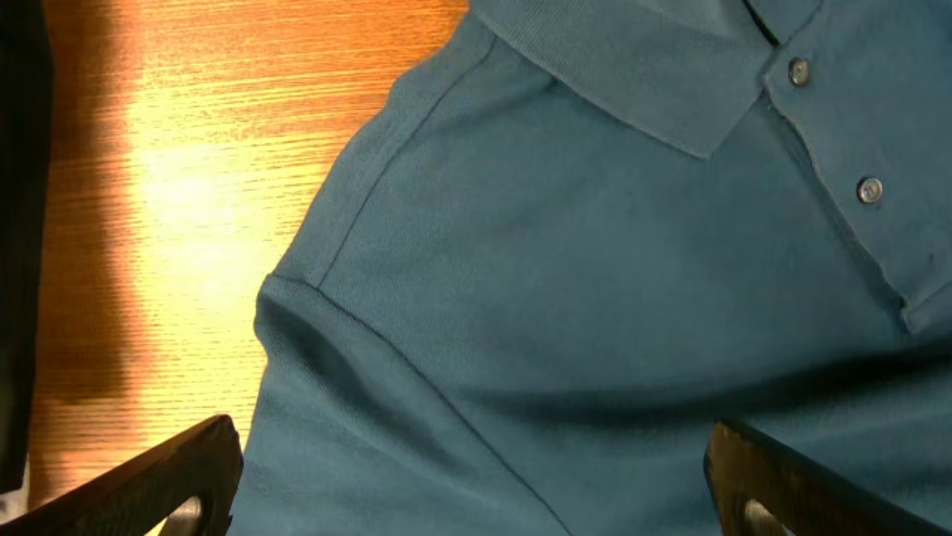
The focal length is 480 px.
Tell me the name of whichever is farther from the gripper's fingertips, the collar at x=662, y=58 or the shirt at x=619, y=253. the collar
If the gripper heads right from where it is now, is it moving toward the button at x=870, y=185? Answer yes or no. yes
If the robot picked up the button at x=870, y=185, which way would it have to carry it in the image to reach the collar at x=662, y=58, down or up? up
